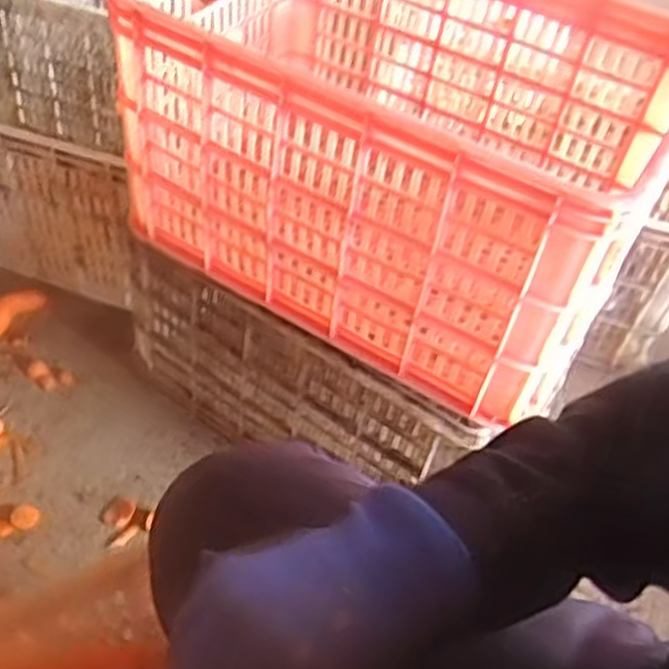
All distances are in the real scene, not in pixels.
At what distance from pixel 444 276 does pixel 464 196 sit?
9.0 centimetres

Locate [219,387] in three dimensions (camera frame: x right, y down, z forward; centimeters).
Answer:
(-15.3, 6.9, 103.3)

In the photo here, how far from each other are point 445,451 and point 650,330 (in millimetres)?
597

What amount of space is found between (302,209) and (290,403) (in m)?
0.291

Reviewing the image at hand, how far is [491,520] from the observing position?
36.1cm

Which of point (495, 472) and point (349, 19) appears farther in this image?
point (349, 19)

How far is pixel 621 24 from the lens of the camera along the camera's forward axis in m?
0.846

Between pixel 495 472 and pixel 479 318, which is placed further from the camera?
pixel 479 318

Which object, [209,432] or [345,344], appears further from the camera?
[209,432]

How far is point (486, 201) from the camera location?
2.063 ft

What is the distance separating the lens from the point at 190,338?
3.311ft

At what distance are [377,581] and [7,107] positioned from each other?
1.461 meters

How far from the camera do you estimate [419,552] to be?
12.68 inches

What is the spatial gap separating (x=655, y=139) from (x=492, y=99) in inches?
7.93

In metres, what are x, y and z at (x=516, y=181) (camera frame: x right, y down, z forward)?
(0.140, -0.119, 0.612)

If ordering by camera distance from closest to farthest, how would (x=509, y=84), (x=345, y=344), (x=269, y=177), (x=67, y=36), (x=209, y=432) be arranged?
1. (x=269, y=177)
2. (x=345, y=344)
3. (x=509, y=84)
4. (x=209, y=432)
5. (x=67, y=36)

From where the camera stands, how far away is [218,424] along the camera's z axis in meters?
1.081

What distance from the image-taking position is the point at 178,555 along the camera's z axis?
0.547 meters

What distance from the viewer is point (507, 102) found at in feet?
3.228

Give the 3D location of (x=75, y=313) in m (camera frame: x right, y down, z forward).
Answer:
(-0.411, -0.034, 1.227)

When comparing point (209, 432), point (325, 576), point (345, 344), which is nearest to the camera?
point (325, 576)

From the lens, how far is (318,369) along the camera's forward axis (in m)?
0.876

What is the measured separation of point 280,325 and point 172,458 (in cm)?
31.2
